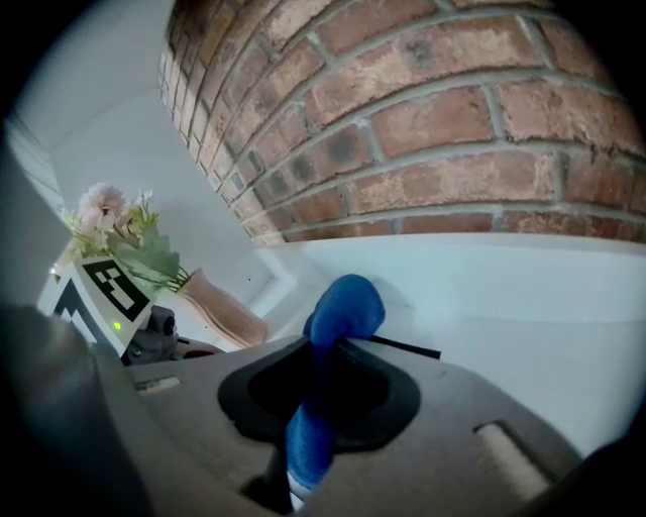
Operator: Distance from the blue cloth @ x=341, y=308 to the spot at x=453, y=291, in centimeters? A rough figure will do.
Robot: 10 centimeters
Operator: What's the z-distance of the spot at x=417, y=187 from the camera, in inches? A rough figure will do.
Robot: 5 inches
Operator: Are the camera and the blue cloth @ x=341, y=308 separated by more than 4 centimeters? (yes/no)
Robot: Yes
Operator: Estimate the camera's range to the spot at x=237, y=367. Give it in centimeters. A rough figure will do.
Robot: 6 centimeters
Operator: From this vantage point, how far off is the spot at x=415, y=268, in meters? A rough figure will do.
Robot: 0.12 meters
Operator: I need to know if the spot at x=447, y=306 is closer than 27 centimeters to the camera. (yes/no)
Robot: Yes
